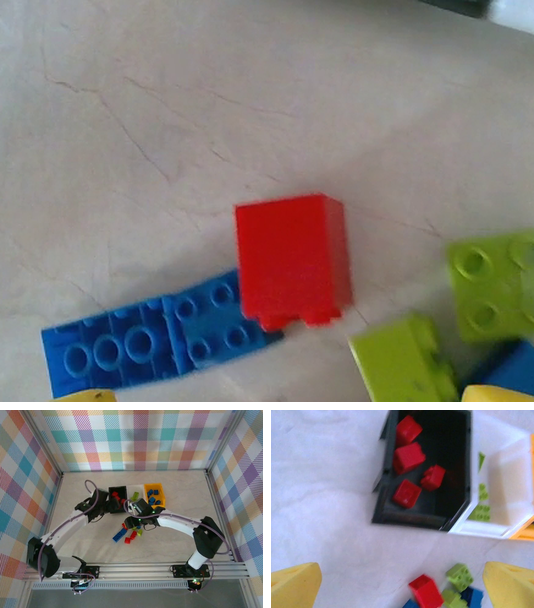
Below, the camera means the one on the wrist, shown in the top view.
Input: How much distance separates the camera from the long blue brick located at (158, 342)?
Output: 18.3 cm, roughly.
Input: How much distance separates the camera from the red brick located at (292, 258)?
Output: 15.5 cm, roughly.
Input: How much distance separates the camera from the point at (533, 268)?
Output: 13.8 cm, roughly.
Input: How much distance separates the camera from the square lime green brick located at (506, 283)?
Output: 14.1 cm, roughly.
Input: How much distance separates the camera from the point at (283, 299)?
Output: 15.5 cm, roughly.
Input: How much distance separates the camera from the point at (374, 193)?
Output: 17.9 cm, roughly.
